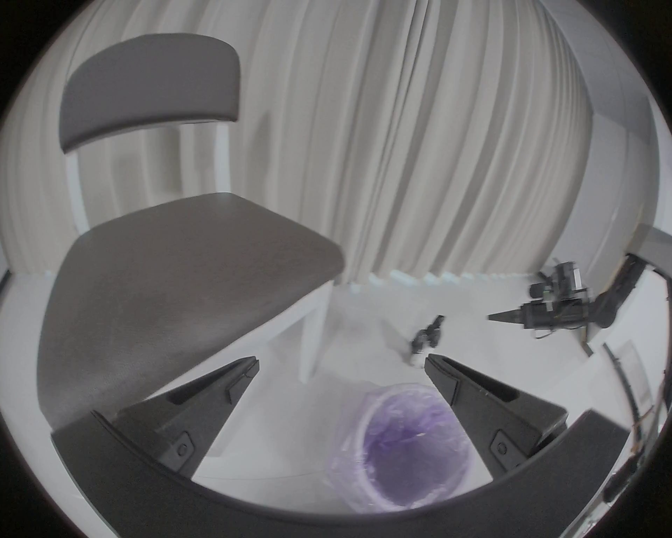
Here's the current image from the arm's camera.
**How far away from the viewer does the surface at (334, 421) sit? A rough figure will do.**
Approx. 16in.

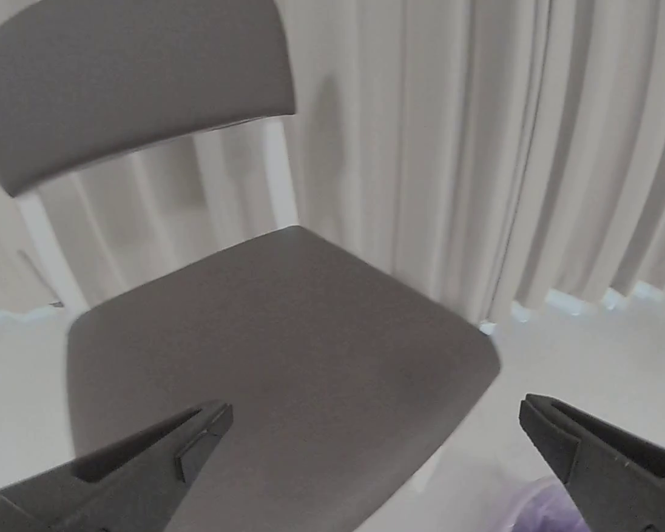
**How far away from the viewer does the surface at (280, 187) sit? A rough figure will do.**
Approx. 19in.

